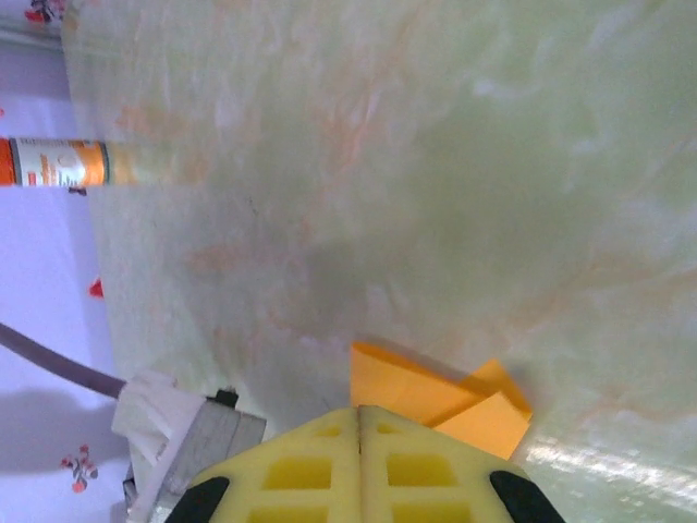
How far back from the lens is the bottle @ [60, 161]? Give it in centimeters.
46.4cm.

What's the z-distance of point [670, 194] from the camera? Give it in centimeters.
9.6cm.

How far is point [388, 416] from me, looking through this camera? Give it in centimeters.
8.4cm.

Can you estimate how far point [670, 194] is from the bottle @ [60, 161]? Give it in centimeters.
54.9cm.

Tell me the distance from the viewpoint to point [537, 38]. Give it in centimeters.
11.4cm.

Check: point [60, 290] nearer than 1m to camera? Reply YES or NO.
YES.

